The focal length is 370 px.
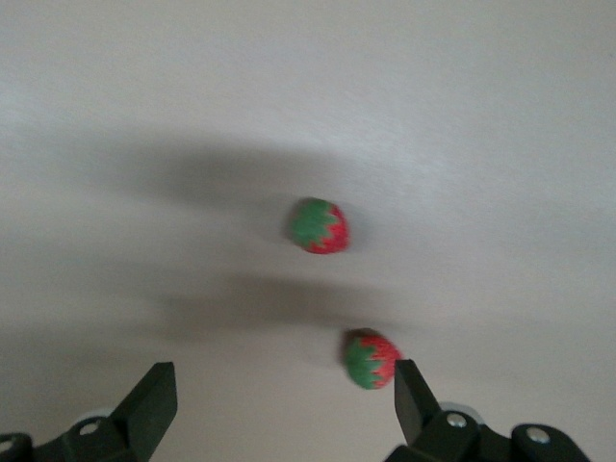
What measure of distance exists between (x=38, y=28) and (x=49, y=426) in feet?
0.807

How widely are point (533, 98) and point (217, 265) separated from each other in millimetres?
213

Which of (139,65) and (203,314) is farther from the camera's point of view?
(203,314)

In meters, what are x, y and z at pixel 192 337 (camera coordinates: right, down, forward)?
(-0.076, 0.067, 0.237)

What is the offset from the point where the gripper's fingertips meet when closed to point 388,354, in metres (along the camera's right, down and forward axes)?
(0.057, 0.013, 0.057)

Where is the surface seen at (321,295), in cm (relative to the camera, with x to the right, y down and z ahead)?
(0.7, 3.9, 23.4)

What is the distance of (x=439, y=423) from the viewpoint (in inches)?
4.12

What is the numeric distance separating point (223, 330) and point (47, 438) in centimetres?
14.2

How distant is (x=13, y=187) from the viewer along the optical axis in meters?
0.218

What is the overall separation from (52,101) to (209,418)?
0.217m

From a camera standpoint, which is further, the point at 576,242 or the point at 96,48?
the point at 576,242

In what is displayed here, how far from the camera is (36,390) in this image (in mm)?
240

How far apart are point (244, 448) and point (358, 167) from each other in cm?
20.0

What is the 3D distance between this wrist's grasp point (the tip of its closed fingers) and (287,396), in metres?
0.094

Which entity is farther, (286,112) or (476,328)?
(476,328)

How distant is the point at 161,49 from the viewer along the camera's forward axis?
0.207 m

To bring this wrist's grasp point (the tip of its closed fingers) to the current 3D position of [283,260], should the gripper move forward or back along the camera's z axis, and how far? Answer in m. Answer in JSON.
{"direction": "forward", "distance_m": 0.066}

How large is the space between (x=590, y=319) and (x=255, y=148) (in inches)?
9.43

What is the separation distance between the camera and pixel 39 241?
0.734 feet

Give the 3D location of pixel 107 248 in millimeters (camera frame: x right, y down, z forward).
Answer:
(-124, 10, 225)

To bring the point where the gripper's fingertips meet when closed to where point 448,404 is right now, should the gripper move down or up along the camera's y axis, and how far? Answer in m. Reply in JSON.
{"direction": "down", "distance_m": 0.053}

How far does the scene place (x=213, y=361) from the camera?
9.43 inches

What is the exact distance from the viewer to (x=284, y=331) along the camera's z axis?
0.238 metres

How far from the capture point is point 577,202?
0.745 feet

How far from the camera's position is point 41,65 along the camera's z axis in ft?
0.680
